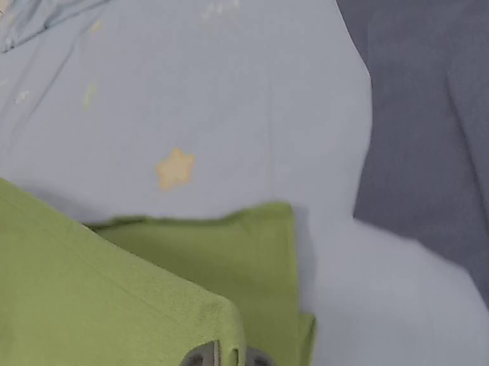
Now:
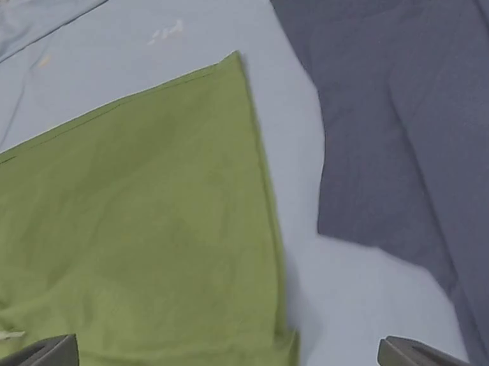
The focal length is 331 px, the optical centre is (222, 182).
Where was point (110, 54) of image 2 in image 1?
[162, 23]
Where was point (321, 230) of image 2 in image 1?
[358, 214]
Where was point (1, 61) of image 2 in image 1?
[54, 24]
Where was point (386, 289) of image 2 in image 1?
[420, 287]
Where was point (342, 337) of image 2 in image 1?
[365, 332]
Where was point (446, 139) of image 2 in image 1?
out of view
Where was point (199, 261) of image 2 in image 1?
[221, 229]
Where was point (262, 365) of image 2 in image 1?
[272, 348]
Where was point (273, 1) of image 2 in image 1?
out of view
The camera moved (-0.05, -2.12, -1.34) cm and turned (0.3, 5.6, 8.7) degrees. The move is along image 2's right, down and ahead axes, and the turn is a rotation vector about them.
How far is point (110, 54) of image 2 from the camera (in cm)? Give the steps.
In image 1: (162, 23)
Lens distortion: too large to triangulate
Depth: about 43.2 cm
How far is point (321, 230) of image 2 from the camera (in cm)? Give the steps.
In image 1: (358, 214)
Lens distortion: too large to triangulate
Depth: about 19.5 cm
